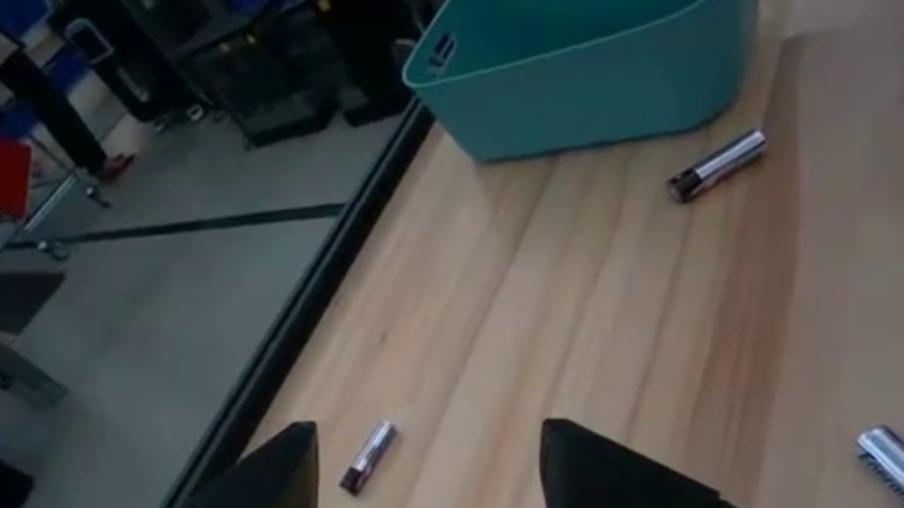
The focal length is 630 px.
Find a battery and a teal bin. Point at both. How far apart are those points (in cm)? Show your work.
Battery: pixel (740, 152), depth ≈ 32.0 cm
Teal bin: pixel (567, 66), depth ≈ 34.5 cm
Offset across the image ≈ 9.8 cm
Depth offset = 34.5 - 32.0 = 2.5 cm
Distance = √(offset across the image² + depth offset²) = √(9.8² + 2.5²) = 10.1 cm
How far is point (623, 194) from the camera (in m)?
0.36
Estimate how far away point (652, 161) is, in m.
0.36
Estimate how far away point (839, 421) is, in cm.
22.9
